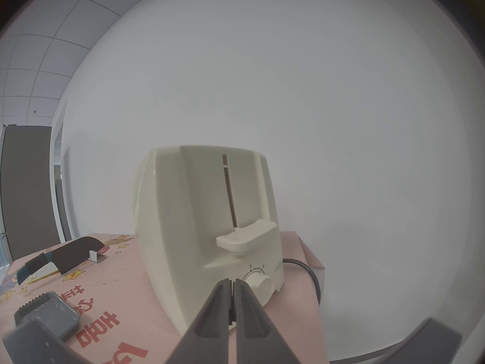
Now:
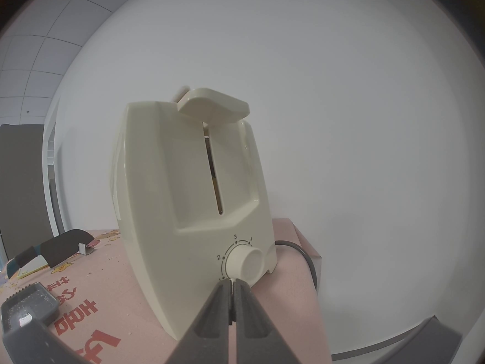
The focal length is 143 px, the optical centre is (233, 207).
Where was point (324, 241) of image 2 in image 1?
[328, 254]
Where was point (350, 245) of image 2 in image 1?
[353, 258]
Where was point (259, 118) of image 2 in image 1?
[269, 134]
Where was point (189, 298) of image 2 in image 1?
hidden
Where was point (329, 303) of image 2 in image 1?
[331, 312]
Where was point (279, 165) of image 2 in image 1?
[287, 181]
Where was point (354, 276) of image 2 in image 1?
[355, 286]
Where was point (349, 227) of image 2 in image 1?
[352, 241]
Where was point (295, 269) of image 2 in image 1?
[300, 286]
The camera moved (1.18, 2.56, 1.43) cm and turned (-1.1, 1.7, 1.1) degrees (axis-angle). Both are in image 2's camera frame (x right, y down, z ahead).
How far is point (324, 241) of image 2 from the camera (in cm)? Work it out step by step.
Match in image 1: (328, 254)
Lens distortion: too large to triangulate
Depth by eye ≈ 31.8 cm
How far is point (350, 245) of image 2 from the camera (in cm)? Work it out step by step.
Match in image 1: (353, 258)
Lens distortion: too large to triangulate
Depth by eye ≈ 29.3 cm
